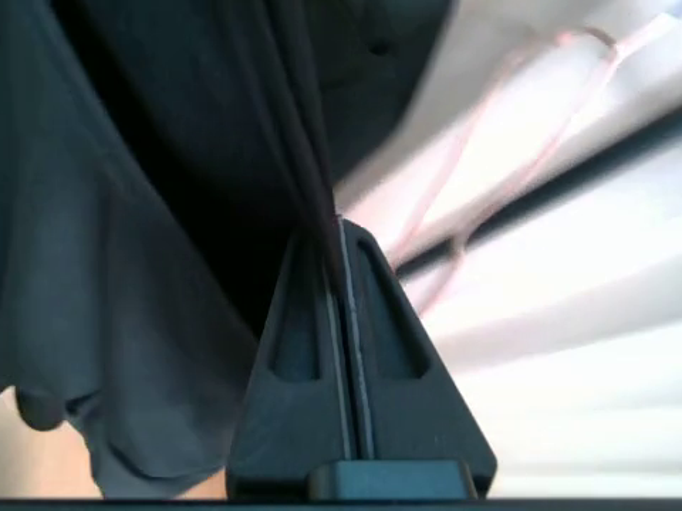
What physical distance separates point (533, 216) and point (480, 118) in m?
0.17

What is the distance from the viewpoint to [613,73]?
48.4 centimetres

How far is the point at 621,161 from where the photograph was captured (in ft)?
1.81

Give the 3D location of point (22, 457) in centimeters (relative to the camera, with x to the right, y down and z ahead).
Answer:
(-63.6, 40.6, 84.8)

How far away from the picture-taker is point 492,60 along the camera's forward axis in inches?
20.35

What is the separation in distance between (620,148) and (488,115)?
14.6cm

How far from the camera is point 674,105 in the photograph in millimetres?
491

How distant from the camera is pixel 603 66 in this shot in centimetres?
48.2

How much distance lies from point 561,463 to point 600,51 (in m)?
0.86

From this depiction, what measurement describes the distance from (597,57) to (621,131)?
0.09m

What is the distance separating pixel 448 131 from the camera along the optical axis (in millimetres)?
606

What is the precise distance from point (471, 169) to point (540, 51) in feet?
0.58

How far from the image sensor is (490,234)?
713mm

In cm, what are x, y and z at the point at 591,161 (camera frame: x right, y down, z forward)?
(29.1, -11.1, 56.5)

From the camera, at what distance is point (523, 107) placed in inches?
21.44

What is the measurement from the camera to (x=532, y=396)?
91.5 centimetres

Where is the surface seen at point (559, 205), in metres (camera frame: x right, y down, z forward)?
(0.281, -0.066, 0.625)
